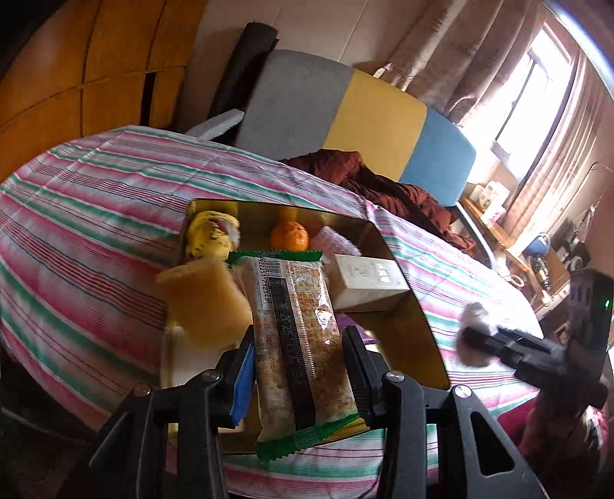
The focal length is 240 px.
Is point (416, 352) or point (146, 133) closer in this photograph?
point (416, 352)

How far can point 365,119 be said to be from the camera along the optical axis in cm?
83.6

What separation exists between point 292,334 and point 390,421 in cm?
6.2

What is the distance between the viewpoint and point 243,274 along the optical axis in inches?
4.99

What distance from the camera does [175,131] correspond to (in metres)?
1.08

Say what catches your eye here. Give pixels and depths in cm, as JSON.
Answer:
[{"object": "long snack packet", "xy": [295, 338], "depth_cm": 10.9}, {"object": "cream box", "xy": [370, 282], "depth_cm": 26.5}, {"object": "gold tin tray", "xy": [415, 307], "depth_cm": 27.3}, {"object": "yellow block", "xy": [205, 301], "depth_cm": 15.8}]

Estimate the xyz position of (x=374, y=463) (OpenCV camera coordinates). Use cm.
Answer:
(7.4, 19.8, 17.0)

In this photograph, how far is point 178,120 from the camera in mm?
1056

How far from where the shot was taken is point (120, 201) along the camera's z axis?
0.941 ft

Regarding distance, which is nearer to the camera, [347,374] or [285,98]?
[347,374]

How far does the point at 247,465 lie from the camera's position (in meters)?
0.15

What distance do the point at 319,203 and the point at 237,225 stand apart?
0.693ft

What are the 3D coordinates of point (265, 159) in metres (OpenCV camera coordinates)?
(-0.086, -0.258, 0.511)

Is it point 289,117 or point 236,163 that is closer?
point 236,163

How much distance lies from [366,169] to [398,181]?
16.61 inches

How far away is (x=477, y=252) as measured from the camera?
32.99 inches

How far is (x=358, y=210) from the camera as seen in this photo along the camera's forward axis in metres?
0.48

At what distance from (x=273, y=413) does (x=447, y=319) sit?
38.3 centimetres
